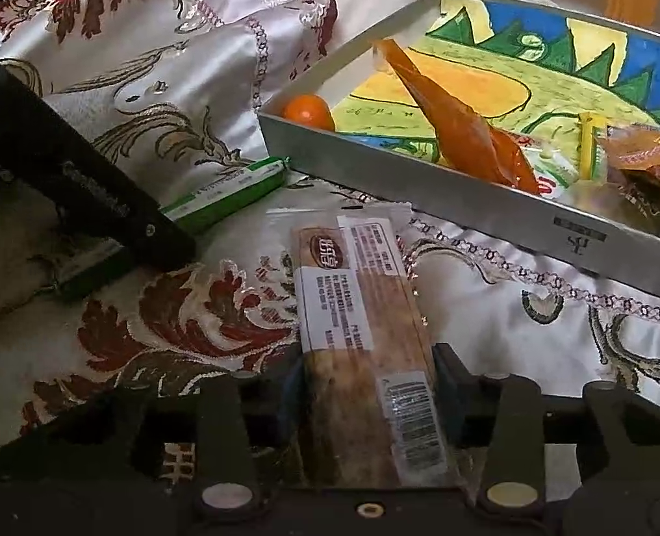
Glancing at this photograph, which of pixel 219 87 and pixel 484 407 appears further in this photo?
pixel 219 87

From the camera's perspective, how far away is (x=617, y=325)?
17.9 centimetres

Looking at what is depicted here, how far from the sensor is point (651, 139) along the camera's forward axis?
20.2 centimetres

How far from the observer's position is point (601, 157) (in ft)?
0.736

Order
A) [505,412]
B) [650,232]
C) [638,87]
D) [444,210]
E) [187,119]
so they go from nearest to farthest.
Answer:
[505,412] → [650,232] → [444,210] → [187,119] → [638,87]

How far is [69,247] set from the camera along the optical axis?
0.212m

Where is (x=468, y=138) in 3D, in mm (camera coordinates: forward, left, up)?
(194, -58, 55)

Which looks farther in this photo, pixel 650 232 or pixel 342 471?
pixel 650 232

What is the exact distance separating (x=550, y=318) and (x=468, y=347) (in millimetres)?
40

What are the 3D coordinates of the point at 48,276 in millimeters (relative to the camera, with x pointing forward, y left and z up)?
(201, 133, -6)

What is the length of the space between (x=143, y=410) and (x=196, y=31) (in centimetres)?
35.1

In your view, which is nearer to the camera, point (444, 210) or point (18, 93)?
point (18, 93)

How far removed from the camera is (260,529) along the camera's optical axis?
53mm

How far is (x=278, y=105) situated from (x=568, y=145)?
0.582 ft

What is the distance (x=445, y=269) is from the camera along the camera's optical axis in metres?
0.205

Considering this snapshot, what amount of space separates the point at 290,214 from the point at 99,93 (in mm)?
134

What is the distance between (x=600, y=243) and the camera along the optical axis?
18.5cm

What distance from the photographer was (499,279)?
20.1cm

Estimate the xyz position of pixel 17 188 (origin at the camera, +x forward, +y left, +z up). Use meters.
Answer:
(0.201, 0.154, 0.036)

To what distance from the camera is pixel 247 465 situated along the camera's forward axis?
6.5cm

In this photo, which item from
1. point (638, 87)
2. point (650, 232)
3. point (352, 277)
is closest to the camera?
point (352, 277)

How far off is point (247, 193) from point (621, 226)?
17.7 cm

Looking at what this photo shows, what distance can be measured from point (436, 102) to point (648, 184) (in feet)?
0.331
